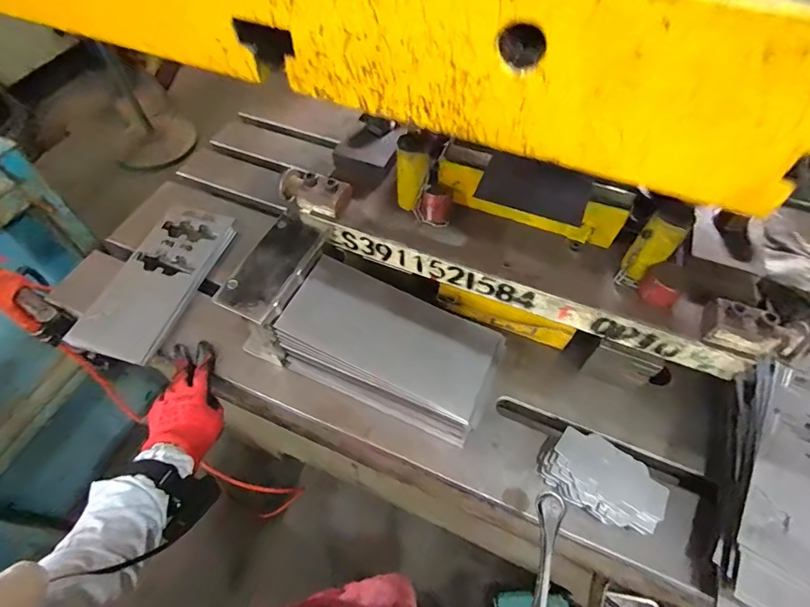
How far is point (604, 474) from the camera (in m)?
0.487
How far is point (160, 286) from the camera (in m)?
0.660
